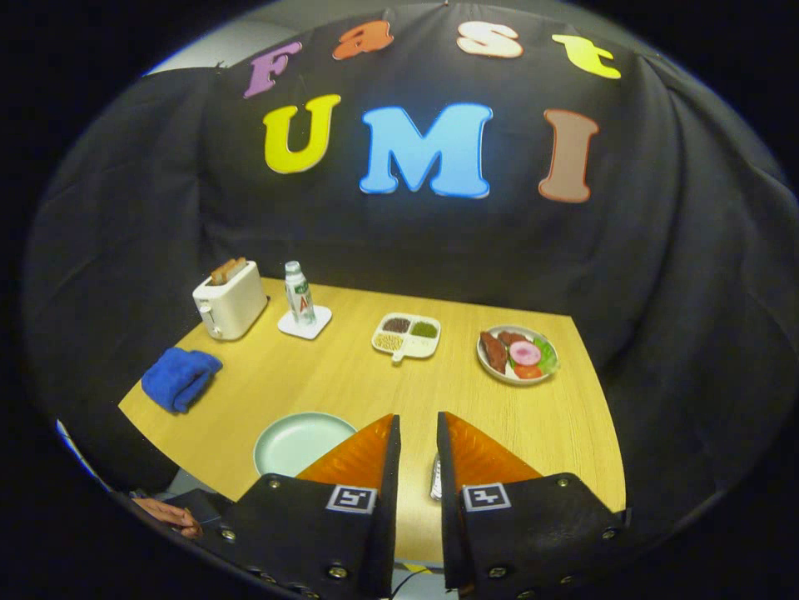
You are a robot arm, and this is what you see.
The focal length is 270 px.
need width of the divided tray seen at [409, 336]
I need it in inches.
around 6.4 inches
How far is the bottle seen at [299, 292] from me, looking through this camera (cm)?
around 64.8 centimetres
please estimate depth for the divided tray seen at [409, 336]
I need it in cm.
around 68.1 centimetres
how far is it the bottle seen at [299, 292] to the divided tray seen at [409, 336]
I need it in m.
around 0.307 metres
